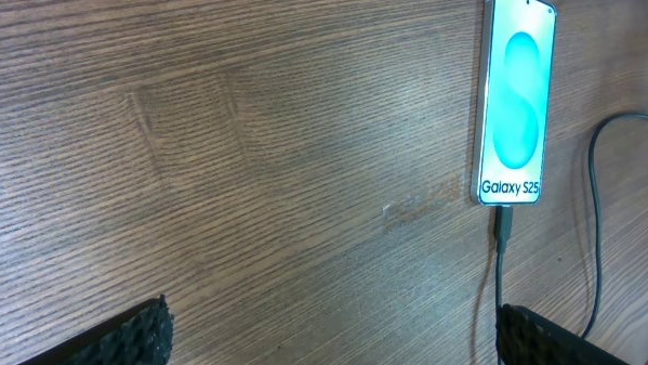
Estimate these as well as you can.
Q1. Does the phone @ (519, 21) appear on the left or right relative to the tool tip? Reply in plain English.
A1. With the gripper as reference, the phone @ (519, 21) sits to the right.

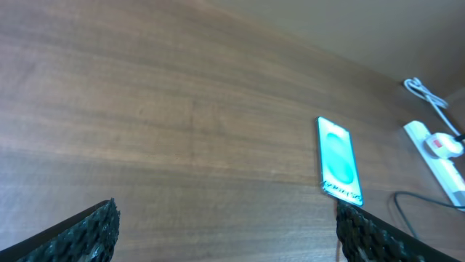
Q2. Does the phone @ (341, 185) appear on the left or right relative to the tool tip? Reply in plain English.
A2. With the gripper as reference, the phone @ (341, 185) sits to the right.

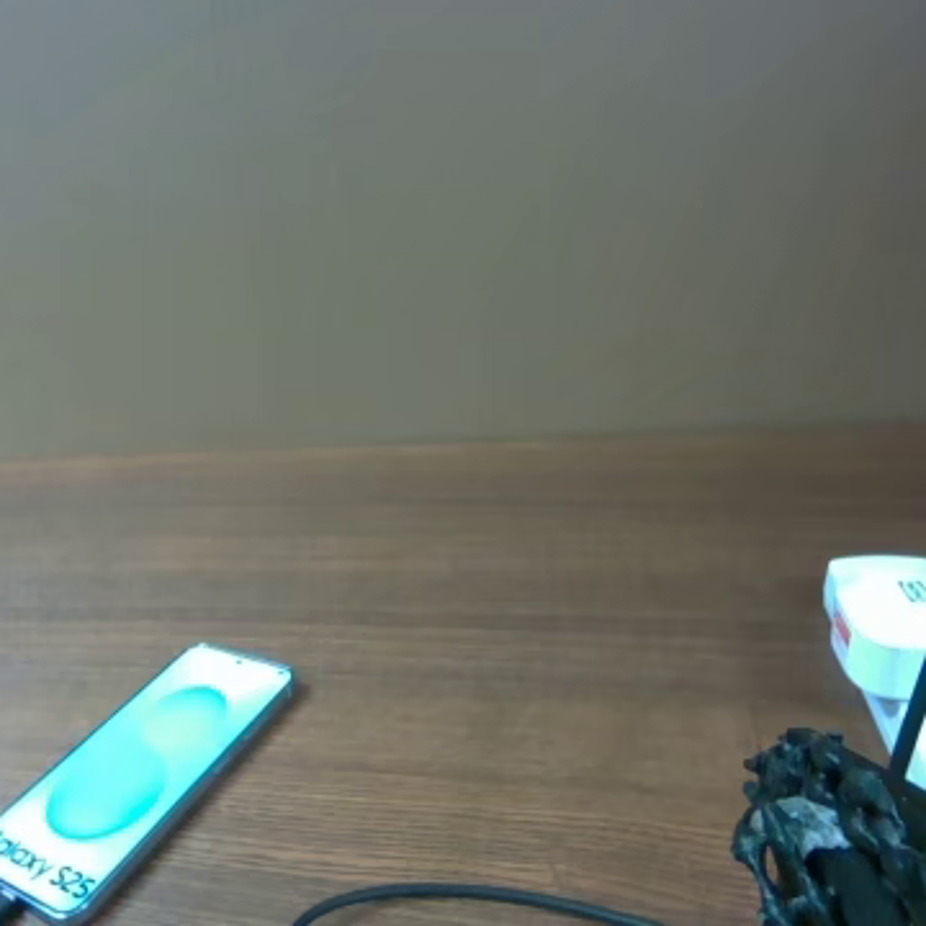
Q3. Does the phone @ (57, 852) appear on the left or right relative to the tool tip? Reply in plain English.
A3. With the gripper as reference, the phone @ (57, 852) sits to the left.

